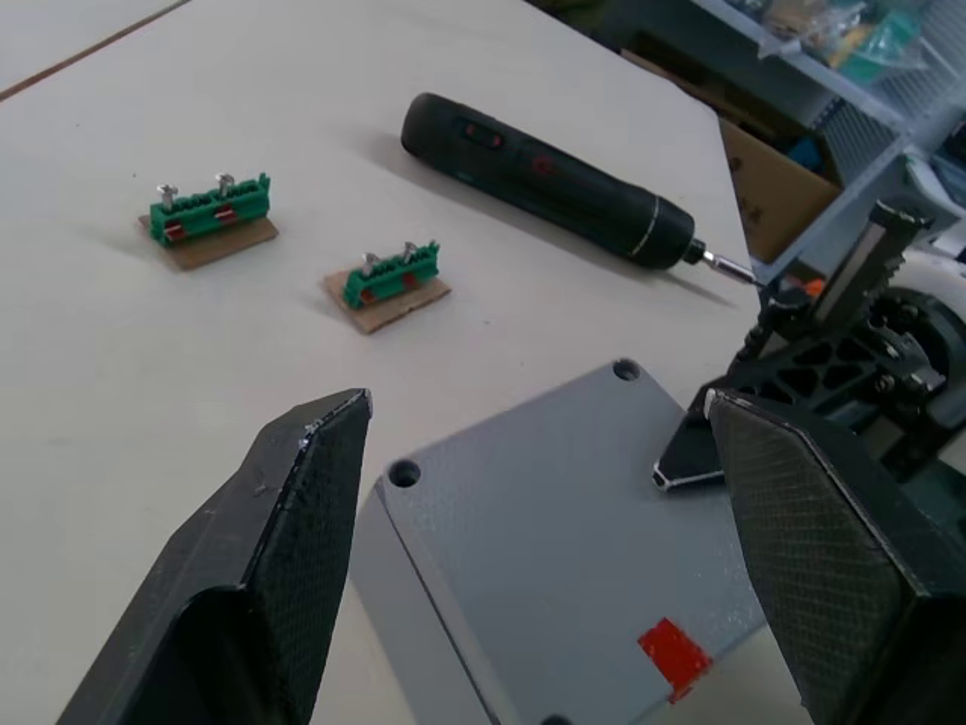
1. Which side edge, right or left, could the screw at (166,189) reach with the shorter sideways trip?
left
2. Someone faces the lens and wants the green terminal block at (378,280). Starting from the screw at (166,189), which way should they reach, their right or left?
left
